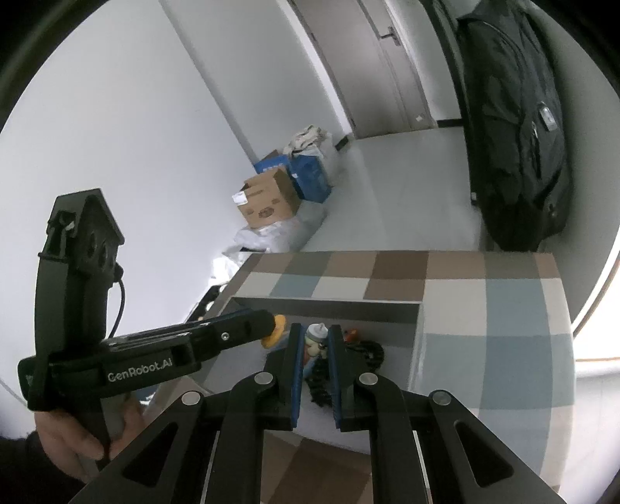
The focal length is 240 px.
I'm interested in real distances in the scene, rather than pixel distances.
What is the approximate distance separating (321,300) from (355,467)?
13.2 cm

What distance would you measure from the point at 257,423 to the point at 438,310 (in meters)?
0.19

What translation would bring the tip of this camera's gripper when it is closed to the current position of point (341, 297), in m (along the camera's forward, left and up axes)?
(0.132, -0.027, 0.007)

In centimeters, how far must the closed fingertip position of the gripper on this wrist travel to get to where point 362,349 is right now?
5.9

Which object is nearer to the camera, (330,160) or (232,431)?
(232,431)

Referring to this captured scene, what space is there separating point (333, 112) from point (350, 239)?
171.6 cm

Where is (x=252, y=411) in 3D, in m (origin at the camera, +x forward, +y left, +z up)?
(0.062, 0.019, -0.043)

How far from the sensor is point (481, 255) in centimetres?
21.1

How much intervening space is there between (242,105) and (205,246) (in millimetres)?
906

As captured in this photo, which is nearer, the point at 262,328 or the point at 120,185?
the point at 262,328

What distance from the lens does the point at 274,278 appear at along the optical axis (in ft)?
1.09

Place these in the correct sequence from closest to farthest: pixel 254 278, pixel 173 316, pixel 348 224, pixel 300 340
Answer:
pixel 300 340, pixel 254 278, pixel 173 316, pixel 348 224

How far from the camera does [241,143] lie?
121.6cm

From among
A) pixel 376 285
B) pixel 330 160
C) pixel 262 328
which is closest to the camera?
pixel 262 328

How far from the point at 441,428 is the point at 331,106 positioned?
255.9 cm

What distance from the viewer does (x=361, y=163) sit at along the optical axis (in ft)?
5.53

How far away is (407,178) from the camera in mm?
1266

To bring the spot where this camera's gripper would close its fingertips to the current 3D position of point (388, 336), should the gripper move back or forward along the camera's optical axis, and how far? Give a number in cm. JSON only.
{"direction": "forward", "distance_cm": 4.9}

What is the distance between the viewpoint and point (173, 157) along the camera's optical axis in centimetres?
87.4

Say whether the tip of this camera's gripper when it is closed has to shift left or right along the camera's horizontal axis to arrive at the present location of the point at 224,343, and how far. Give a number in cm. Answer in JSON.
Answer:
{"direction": "left", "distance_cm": 5.4}

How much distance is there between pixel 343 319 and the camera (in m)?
0.19

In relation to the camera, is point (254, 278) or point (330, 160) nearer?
point (254, 278)

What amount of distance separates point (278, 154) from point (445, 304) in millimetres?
1473

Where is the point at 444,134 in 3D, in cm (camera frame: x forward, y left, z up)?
(161.0, -110.6, 117.3)

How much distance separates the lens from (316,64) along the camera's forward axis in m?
1.69

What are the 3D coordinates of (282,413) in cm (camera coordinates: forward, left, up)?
(6.6, 1.1, -4.6)

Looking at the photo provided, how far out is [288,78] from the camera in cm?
144.9
